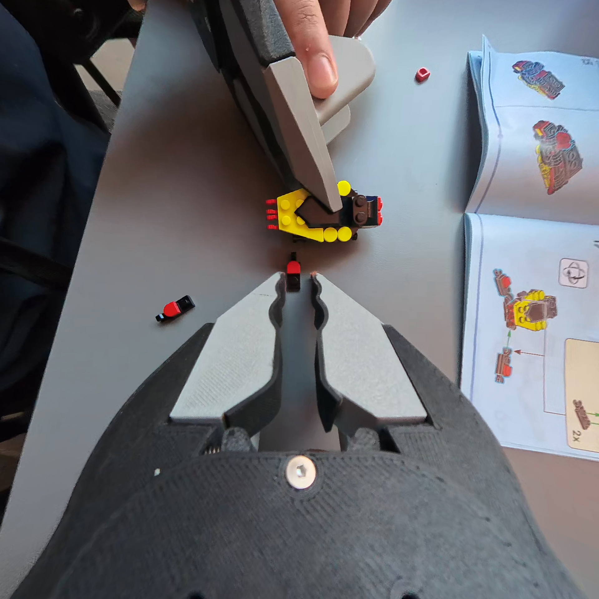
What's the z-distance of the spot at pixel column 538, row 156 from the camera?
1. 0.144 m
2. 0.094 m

1.

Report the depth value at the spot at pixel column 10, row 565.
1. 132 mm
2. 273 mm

1.

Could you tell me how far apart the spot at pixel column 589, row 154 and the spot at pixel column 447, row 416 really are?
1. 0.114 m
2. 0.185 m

2.

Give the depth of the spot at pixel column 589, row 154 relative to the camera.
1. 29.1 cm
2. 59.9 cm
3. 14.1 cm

3.

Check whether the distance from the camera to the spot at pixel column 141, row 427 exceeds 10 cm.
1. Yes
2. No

2.

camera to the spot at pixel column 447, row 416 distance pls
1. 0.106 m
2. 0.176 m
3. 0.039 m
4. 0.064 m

4.

